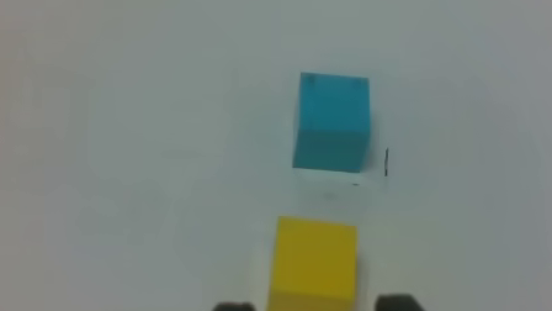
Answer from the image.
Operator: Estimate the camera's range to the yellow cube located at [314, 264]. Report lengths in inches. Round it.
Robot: ~14 inches
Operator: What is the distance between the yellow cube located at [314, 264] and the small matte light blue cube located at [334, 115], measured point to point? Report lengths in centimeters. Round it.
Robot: ~9 centimeters
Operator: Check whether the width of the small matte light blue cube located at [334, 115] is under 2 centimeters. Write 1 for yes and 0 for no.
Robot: 0
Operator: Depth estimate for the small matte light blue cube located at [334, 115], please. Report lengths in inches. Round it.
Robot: ~16 inches
